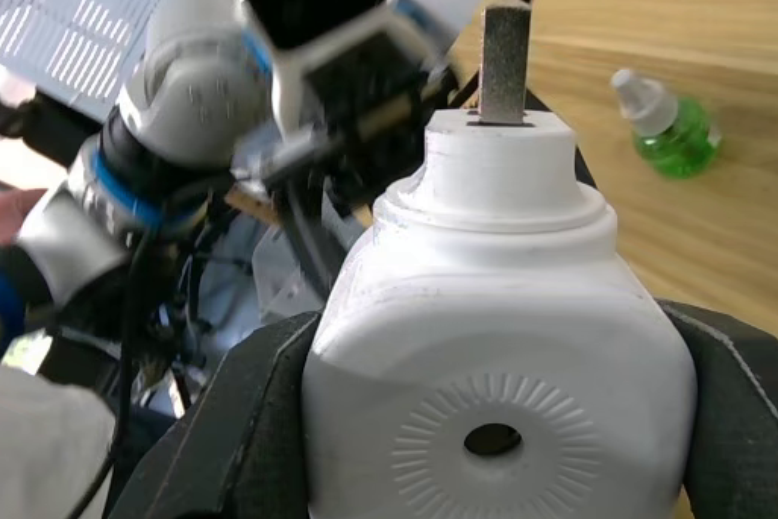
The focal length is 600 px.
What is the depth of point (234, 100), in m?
0.252
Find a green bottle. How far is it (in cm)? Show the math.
Pixel: (675, 135)
Endpoints: (636, 144), (683, 97)
Size in the image = sqrt((683 - 636)^2 + (144 - 97)^2) = 66 px
True size ≈ 3.7 cm
Distance from the camera = focal length * true size / size in the image = 600 * 3.7 / 66 = 33.6 cm
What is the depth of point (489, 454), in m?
0.085
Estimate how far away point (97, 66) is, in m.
1.056
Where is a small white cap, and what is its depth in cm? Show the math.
Pixel: (649, 105)
Endpoints: (614, 73), (668, 127)
Size in the image = sqrt((668 - 614)^2 + (127 - 73)^2) = 76 px
True size ≈ 4.5 cm
Distance from the camera = focal length * true size / size in the image = 600 * 4.5 / 76 = 35.5 cm
